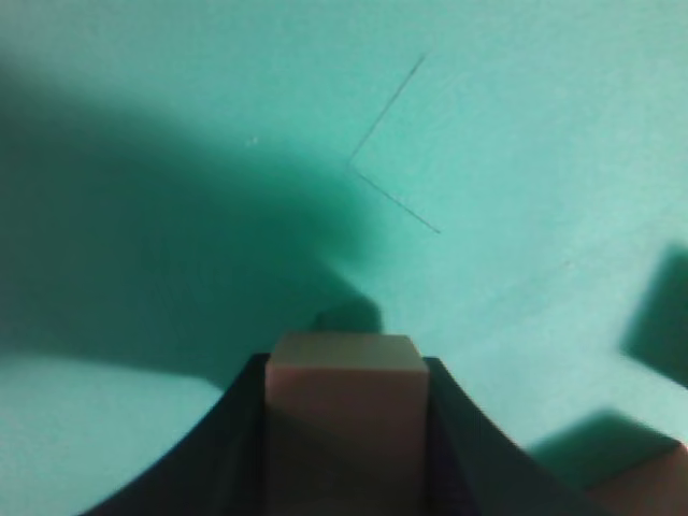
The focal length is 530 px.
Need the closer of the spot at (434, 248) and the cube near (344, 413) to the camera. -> the cube near (344, 413)
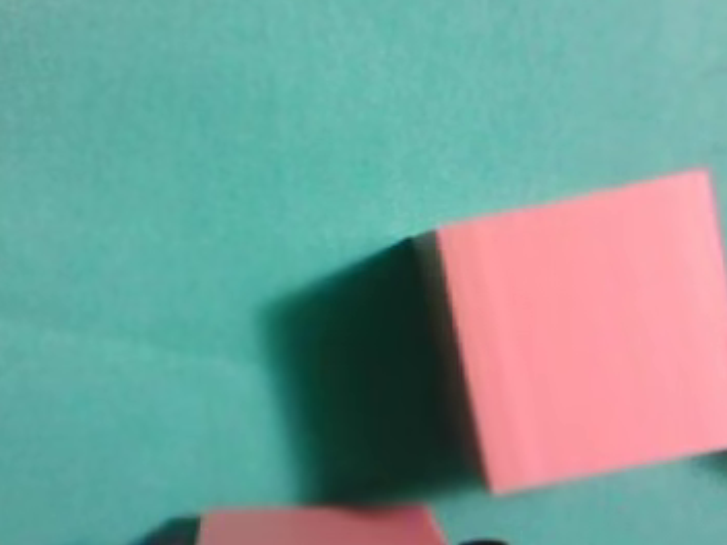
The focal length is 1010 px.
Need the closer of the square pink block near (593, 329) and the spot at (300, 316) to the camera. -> the square pink block near (593, 329)
